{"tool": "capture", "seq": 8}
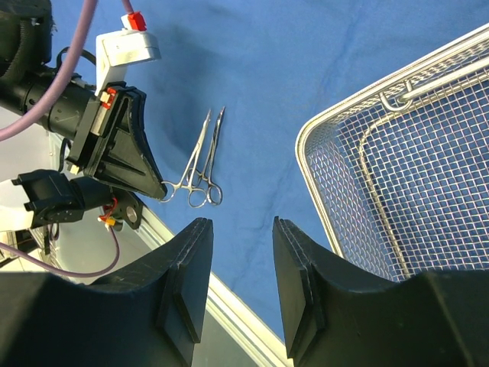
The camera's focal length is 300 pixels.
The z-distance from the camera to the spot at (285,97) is 0.284 m.
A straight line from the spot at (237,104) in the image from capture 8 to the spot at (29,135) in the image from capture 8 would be 0.629 m long.
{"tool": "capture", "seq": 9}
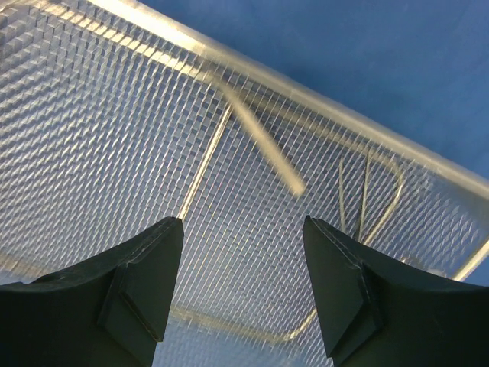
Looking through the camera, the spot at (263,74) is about 0.193 m away.
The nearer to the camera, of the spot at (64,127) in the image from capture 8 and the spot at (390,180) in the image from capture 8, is the spot at (390,180) in the image from capture 8.
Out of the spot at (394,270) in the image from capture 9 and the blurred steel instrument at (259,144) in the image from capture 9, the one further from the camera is the blurred steel instrument at (259,144) in the image from capture 9.
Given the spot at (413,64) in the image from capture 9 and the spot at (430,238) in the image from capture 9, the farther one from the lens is the spot at (430,238) in the image from capture 9.
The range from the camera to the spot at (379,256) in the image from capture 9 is 0.092 m.
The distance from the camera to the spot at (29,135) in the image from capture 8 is 0.704 m.
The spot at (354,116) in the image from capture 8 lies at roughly 0.242 m from the camera.
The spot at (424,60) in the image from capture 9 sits 0.200 m from the camera.
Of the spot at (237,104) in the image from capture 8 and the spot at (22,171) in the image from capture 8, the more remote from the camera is the spot at (22,171) in the image from capture 8.
